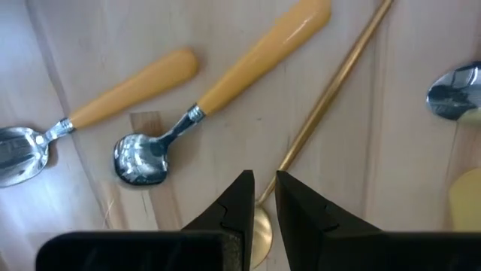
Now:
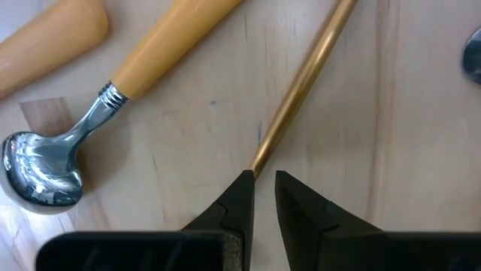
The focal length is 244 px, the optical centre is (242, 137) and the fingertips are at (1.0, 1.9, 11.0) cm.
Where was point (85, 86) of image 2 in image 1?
[175, 104]
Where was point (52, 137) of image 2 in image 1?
[152, 137]
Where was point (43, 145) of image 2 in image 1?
[146, 142]
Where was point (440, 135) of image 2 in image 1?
[413, 149]
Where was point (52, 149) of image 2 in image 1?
[151, 145]
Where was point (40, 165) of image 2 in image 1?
[141, 155]
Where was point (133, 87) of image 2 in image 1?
[210, 107]
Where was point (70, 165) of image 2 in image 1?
[162, 157]
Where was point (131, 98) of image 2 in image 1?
[207, 114]
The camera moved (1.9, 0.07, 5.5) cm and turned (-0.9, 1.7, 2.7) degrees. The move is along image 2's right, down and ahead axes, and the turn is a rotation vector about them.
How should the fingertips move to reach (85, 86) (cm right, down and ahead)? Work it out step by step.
Same point in image 1: (175, 104)
Lens distortion: small
Corrected for the turn = (175, 104) rotated by (0.9, -1.7, -2.7) degrees = (165, 103)
Disparity in x = 165 - 85 = 80 px
Pixels from centre = 165 - 242 = -77 px
Depth = (focal length × move right - pixels from centre × move ahead) / disparity = (244 × 1.9 - (-77) × 5.5) / 80 = (463.6 - (-423.5)) / 80 = 887.1 / 80 = 11.1 cm
Right of the camera = (x - centre x) × depth / focal length = (85 - 242) × 11.1 / 244 = -7.1 cm
Down from the camera = (y - centre y) × depth / focal length = (86 - 137) × 11.1 / 244 = -2.3 cm
From the fingertips = (right, down, depth) - fingertips = (-7.1, -2.3, 11.1) - (1.0, 1.9, 11.0) = (-8.1, -4.2, 0.1) cm
Would the fingertips close on that exact spot? no
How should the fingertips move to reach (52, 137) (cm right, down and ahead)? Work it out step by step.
Same point in image 1: (152, 137)
Lens distortion: small
Corrected for the turn = (152, 137) rotated by (0.9, -1.7, -2.7) degrees = (144, 138)
Disparity in x = 144 - 52 = 92 px
Pixels from centre = 144 - 242 = -98 px
Depth = (focal length × move right - pixels from centre × move ahead) / disparity = (244 × 1.9 - (-98) × 5.5) / 92 = (463.6 - (-539)) / 92 = 1002.6 / 92 = 10.9 cm
Right of the camera = (x - centre x) × depth / focal length = (52 - 242) × 10.9 / 244 = -8.5 cm
Down from the camera = (y - centre y) × depth / focal length = (137 - 137) × 10.9 / 244 = 0.0 cm
From the fingertips = (right, down, depth) - fingertips = (-8.5, 0.0, 10.9) - (1.0, 1.9, 11.0) = (-9.5, -1.9, -0.1) cm
Would the fingertips close on that exact spot? no
